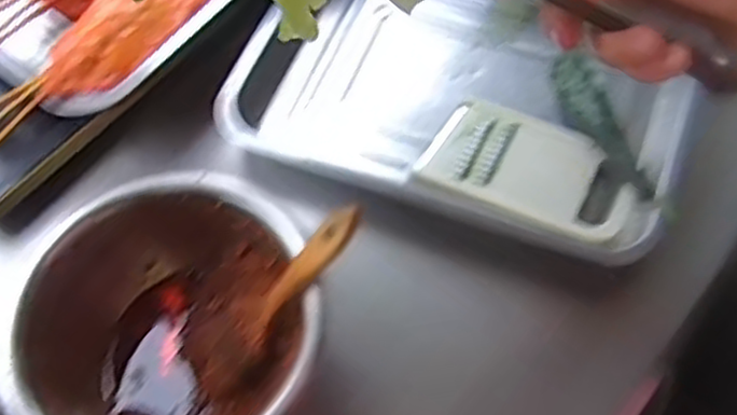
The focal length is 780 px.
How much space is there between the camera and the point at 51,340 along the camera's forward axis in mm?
496

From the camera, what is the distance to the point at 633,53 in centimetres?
35.0

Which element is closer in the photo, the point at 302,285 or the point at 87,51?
the point at 302,285

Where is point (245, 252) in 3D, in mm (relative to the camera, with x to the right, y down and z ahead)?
(-87, 32, 563)

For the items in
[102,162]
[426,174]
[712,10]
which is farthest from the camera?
[102,162]

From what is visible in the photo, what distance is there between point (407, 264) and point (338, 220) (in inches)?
7.28

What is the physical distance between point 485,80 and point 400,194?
5.54 inches

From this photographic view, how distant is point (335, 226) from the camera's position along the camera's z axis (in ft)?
1.520

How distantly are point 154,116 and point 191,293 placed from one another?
17.3cm

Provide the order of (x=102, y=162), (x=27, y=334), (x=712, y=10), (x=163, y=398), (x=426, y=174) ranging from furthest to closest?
(x=102, y=162) → (x=426, y=174) → (x=163, y=398) → (x=27, y=334) → (x=712, y=10)

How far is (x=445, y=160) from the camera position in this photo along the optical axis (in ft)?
1.996

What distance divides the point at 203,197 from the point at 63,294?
0.105m

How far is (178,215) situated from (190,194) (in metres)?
0.018

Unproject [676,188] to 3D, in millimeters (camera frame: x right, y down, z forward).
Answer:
(216, -14, 537)

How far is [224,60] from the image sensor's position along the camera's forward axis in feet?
2.276

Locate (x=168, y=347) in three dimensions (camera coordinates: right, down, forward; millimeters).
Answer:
(-142, 100, 566)

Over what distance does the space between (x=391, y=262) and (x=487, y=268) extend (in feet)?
0.262

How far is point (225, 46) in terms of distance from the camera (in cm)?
69.3

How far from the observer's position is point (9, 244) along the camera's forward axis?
657 mm

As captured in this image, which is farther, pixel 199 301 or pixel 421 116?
pixel 421 116

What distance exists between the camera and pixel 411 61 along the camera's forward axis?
672 mm

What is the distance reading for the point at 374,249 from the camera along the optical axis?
635 mm
